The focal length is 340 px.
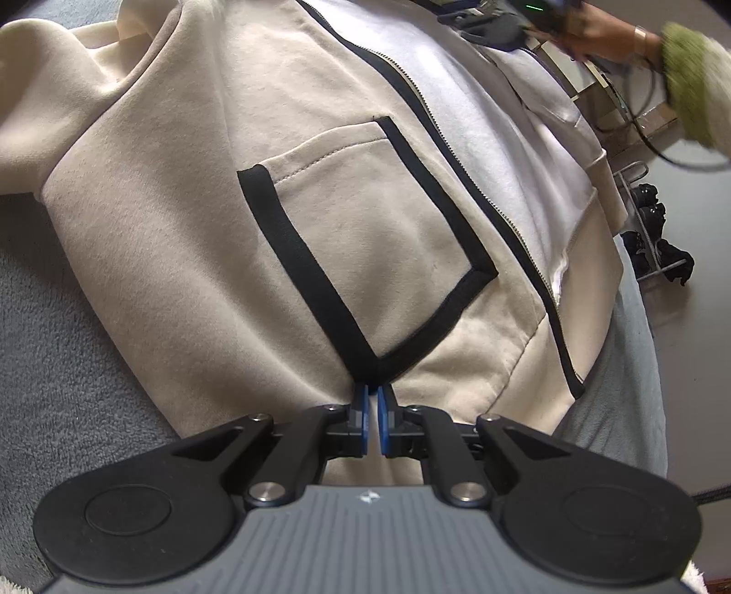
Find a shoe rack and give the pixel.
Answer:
(653, 238)

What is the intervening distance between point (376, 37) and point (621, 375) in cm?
48.4

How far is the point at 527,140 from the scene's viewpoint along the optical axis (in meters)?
0.301

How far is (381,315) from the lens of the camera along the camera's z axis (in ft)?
0.565

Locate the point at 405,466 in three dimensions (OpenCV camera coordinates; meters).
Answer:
(0.018, 0.073, 0.151)

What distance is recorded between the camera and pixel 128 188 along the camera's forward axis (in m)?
0.097

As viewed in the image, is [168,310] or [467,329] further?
[467,329]

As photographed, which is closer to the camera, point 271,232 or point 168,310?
point 168,310

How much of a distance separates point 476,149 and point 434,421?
0.241 m

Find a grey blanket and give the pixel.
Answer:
[68, 365]

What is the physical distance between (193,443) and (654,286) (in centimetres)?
168.1

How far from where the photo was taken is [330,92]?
0.628 feet

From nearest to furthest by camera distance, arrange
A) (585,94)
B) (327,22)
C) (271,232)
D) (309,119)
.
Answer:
1. (271,232)
2. (309,119)
3. (327,22)
4. (585,94)

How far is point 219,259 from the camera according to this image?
0.121m

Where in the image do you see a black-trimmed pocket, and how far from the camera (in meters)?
(365,228), 0.178 meters

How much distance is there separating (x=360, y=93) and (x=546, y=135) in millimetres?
236

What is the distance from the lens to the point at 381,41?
239mm

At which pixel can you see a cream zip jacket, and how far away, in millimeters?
(182, 228), 111 millimeters

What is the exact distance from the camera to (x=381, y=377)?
161mm

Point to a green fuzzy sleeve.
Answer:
(689, 82)

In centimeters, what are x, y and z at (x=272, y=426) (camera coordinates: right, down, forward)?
(-2.9, 3.3, 9.5)

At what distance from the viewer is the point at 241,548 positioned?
0.142 ft
